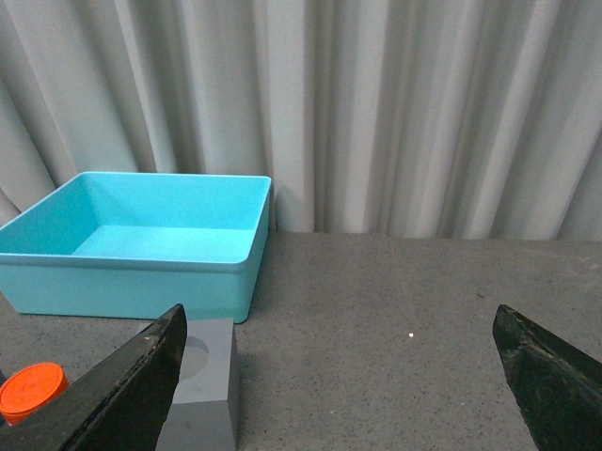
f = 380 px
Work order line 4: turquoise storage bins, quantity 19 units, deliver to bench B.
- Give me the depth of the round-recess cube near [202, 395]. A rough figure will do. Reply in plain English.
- Depth: 29 cm.
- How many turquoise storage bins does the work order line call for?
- It calls for 19 units.
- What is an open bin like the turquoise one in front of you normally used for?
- It is normally used for holding or storing items.
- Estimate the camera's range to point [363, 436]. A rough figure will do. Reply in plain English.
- That's 34 cm.
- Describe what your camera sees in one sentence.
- An open turquoise bin, a grey block with a round recess and an orange round-topped object sit on the left of a speckled grey-brown surface, with a pale curtain behind and dark gripper fingers at the lower edges.
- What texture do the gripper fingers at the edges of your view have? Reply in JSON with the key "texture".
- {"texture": "ridged"}
